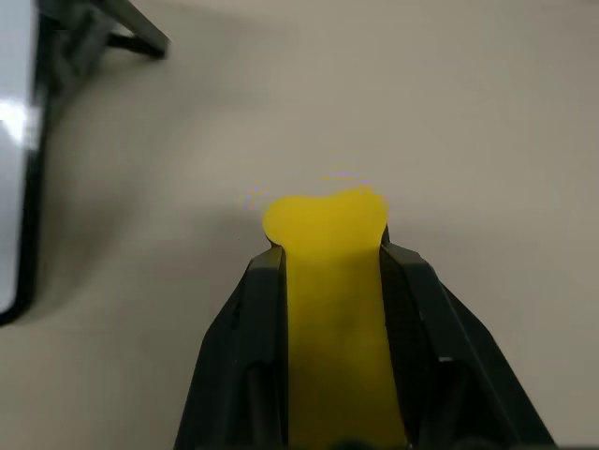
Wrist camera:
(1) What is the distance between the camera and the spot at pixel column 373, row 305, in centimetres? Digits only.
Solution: 8.8
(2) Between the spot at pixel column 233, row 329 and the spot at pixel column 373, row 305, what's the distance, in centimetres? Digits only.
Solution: 3.7
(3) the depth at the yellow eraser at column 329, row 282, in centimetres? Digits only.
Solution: 9.0
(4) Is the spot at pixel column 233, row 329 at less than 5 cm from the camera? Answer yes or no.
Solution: No.
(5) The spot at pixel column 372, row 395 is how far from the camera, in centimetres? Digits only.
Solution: 7.7
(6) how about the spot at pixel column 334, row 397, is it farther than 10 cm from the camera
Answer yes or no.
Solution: No.
